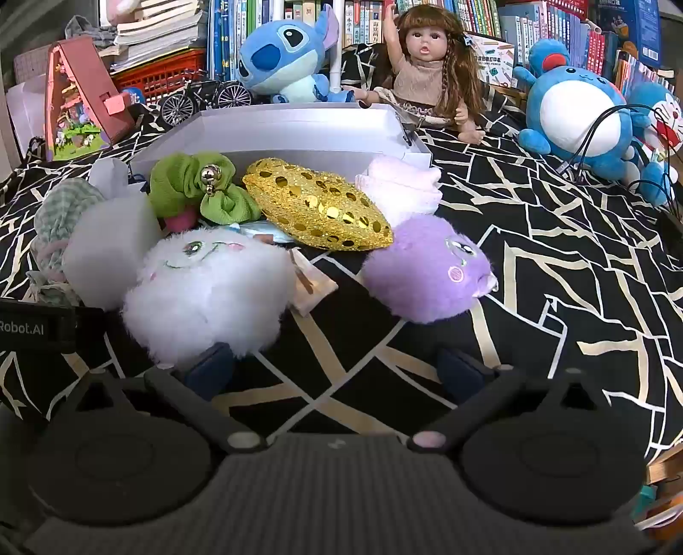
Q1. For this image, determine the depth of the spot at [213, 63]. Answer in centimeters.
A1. About 48.5 cm.

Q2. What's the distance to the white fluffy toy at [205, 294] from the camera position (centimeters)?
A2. About 13.5 cm.

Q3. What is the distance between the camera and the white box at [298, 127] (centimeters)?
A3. About 40.4 cm.

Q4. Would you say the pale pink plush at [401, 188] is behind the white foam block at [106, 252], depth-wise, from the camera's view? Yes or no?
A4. Yes.

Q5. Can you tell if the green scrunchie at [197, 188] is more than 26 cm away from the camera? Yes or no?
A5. No.

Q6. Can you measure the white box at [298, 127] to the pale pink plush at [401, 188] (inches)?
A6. About 10.4 in.

